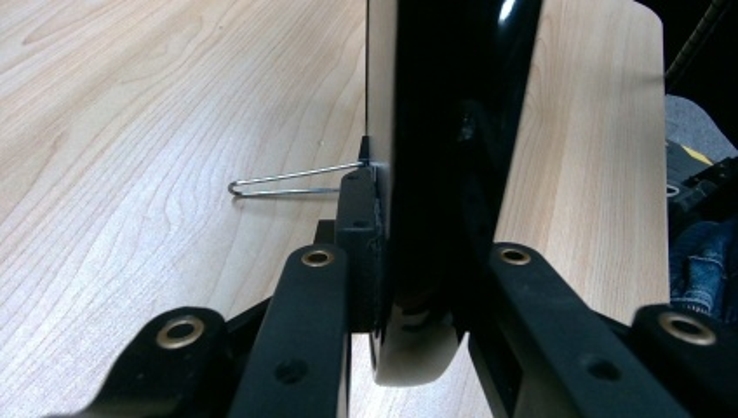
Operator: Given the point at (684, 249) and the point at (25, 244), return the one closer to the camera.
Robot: the point at (25, 244)
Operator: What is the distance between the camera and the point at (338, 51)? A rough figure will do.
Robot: 27 cm
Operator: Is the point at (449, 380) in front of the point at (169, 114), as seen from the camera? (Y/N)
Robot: Y
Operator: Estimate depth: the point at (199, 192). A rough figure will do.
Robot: 20 cm
